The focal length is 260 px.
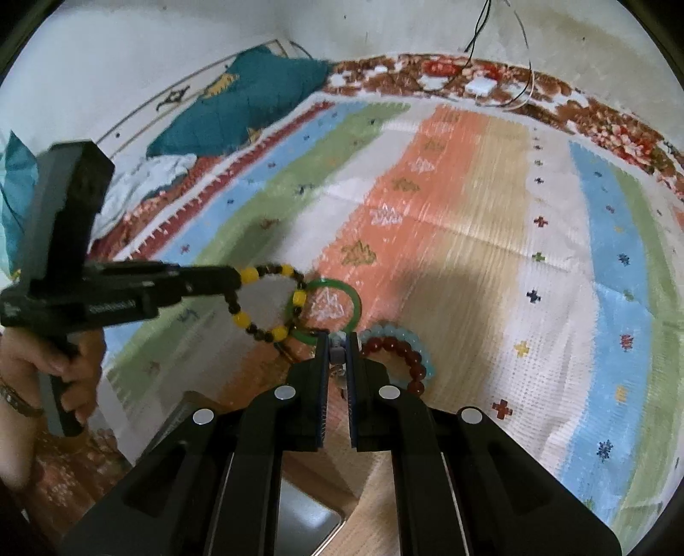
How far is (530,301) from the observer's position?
0.686 feet

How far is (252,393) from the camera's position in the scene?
0.723 ft

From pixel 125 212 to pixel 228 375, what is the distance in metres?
0.585

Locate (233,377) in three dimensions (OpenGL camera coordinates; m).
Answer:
(-0.106, -0.096, -0.233)

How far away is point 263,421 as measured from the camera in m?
0.064

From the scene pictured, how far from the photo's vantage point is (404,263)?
26.9 cm

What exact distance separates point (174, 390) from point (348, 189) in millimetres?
344

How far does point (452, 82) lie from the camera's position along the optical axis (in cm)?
56.3

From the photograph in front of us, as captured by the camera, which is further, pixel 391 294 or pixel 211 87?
pixel 211 87

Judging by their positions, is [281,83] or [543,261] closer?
[543,261]

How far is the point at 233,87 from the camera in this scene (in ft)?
2.122

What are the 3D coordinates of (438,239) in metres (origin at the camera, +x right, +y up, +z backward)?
(0.109, 0.046, -0.278)

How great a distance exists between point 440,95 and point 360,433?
0.762 m

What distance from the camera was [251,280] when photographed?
7.27 inches

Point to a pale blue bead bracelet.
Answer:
[421, 347]

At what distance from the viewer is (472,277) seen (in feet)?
0.794

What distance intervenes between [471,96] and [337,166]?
476 millimetres

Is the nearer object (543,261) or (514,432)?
(514,432)
